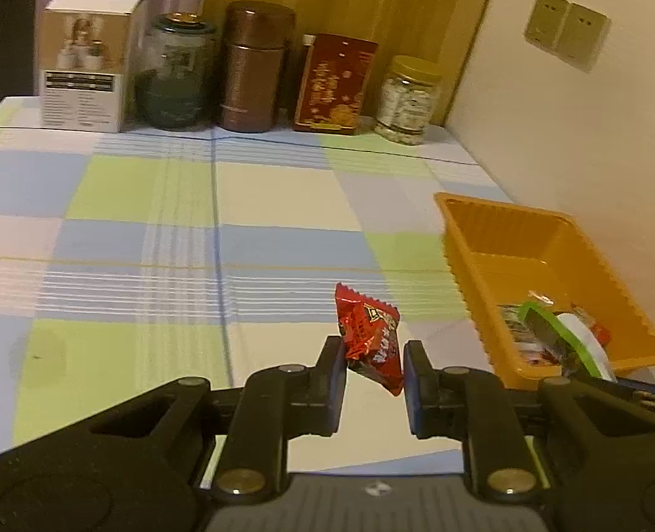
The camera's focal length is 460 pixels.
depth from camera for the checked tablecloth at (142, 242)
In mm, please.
458
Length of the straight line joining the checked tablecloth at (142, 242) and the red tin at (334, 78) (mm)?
401
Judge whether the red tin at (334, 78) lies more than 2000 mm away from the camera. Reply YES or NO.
NO
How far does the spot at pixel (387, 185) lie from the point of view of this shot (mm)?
655
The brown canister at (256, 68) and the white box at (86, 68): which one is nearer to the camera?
white box
